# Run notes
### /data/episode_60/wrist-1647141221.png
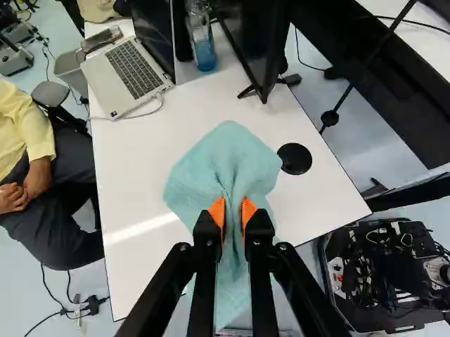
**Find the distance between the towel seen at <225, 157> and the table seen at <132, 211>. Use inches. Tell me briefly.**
Best guess: 13.2 inches.

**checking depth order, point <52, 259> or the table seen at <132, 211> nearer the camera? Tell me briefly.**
The table seen at <132, 211> sits closer.

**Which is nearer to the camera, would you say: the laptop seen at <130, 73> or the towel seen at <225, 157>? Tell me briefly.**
The towel is closer.

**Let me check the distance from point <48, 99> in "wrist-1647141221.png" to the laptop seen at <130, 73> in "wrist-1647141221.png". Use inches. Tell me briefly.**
15.6 inches

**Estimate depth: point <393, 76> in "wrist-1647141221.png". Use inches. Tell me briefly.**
It's 13.5 inches away.

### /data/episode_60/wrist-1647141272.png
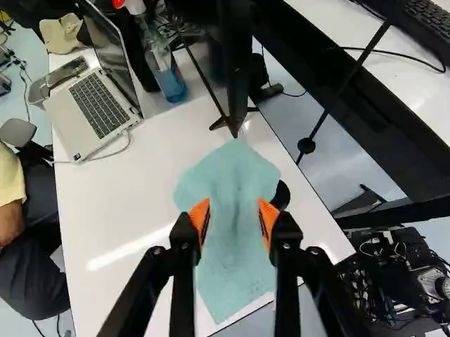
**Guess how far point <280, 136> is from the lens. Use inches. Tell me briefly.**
Approximately 51.6 inches.

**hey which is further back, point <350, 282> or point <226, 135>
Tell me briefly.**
Point <350, 282>, by depth.

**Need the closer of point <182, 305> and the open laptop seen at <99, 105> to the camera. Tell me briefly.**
That's point <182, 305>.

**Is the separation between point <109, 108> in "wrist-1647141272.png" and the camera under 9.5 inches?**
No

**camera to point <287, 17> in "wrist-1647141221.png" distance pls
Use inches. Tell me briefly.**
The camera is 10.9 inches from point <287, 17> in "wrist-1647141221.png".

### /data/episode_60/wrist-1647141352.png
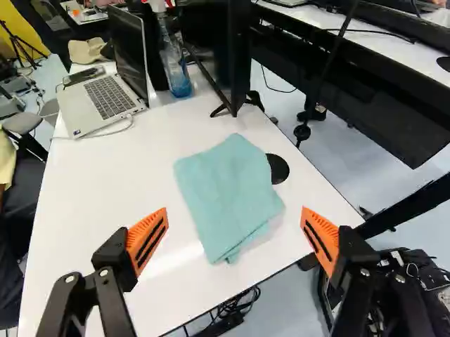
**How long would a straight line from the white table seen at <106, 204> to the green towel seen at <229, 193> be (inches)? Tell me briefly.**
Roughly 10.0 inches in a straight line.

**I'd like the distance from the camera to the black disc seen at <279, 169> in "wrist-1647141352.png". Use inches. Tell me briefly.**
The depth is 15.2 inches.

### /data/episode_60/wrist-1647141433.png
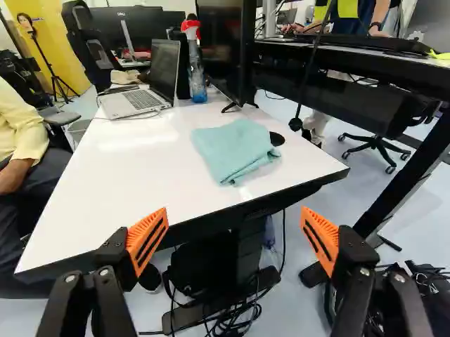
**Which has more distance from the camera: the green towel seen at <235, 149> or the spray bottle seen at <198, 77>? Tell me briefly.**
The spray bottle is further.

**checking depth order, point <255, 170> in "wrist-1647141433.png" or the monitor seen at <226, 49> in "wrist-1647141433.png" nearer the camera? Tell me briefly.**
Point <255, 170> in "wrist-1647141433.png" is closer.

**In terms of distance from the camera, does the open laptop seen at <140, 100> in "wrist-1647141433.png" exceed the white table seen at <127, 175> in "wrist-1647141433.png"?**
Yes

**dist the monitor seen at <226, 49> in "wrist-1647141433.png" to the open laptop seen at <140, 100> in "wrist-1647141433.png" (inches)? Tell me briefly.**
~15.9 inches

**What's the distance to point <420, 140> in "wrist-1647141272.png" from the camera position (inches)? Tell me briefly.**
Roughly 9.2 inches.

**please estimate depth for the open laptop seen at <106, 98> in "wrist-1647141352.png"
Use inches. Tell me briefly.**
Depth: 21.8 inches.

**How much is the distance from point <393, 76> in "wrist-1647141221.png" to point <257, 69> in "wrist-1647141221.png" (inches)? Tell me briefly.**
~11.3 inches

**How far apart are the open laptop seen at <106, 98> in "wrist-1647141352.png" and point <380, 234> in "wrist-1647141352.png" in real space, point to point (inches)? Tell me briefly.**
Straight line: 61.3 inches.

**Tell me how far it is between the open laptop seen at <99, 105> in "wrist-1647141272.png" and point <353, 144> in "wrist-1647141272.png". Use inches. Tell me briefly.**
Best guess: 60.1 inches.

